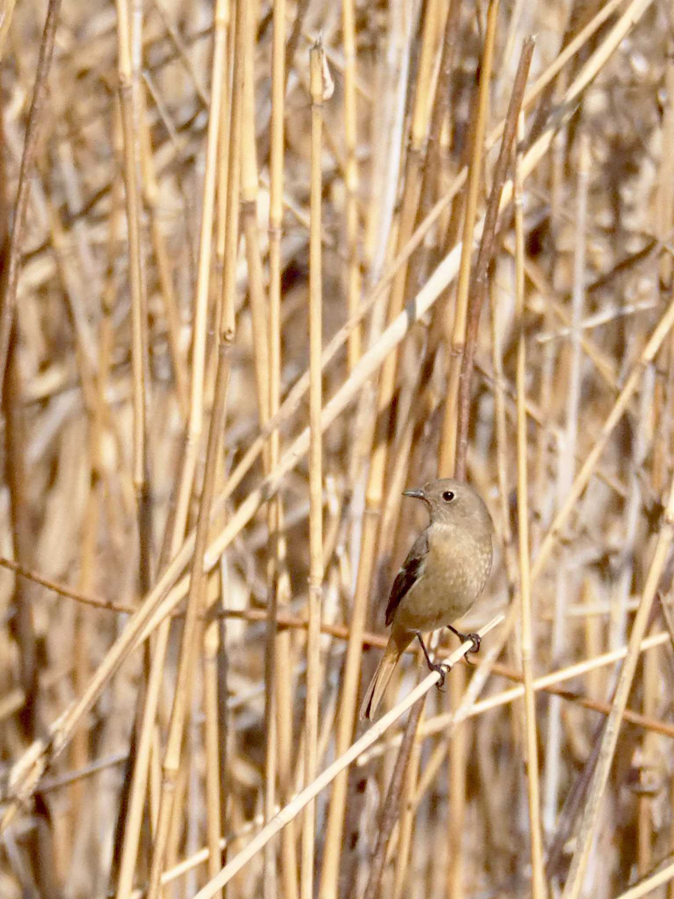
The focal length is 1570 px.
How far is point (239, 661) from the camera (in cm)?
113.5
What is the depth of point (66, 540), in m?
1.099
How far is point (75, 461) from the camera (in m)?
1.091
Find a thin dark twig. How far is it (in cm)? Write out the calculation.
Position in the image: (487, 253)
Edge pixels: (455, 473), (527, 38)
Span in pixels = √((527 - 455)² + (473 - 38)²) = 441 px
Physical span ≈ 20.3 cm
Depth = focal length · physical span / span in pixels = 1570 · 20.3 / 441 = 72.3 cm
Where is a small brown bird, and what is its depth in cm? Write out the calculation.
Position in the image: (436, 576)
Edge pixels: (371, 718), (472, 488)
Span in pixels = √((472 - 371)² + (718 - 488)²) = 251 px
Physical span ≈ 13.8 cm
Depth = focal length · physical span / span in pixels = 1570 · 13.8 / 251 = 86.3 cm
